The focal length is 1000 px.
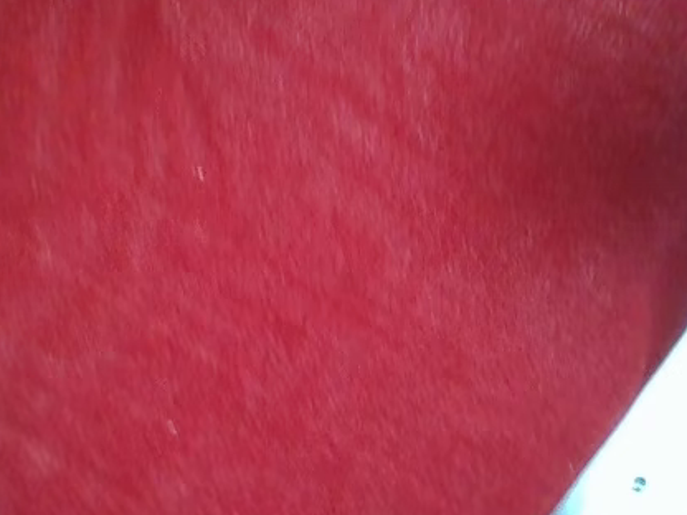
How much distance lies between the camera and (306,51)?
354mm

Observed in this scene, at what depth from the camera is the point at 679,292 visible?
0.364 meters

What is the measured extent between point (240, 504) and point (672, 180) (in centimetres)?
19.4

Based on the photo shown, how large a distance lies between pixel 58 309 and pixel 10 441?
52 millimetres

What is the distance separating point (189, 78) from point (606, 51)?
0.482 feet

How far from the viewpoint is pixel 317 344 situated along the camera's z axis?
36.4 cm

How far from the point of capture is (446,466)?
369mm

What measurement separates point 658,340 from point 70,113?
225mm

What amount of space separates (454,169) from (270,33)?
0.267ft

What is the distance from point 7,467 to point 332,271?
139mm

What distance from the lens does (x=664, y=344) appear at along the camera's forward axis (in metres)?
0.366

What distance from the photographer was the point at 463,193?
14.15 inches

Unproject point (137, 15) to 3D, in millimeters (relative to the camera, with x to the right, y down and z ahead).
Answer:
(-73, -85, 352)

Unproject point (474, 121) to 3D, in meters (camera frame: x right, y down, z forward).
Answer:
(0.046, -0.048, 0.357)

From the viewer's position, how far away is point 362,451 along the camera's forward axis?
0.368 m

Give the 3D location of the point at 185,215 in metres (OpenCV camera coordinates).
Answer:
(-0.057, -0.015, 0.359)

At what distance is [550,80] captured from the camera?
13.99 inches

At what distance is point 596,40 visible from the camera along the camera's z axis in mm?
354
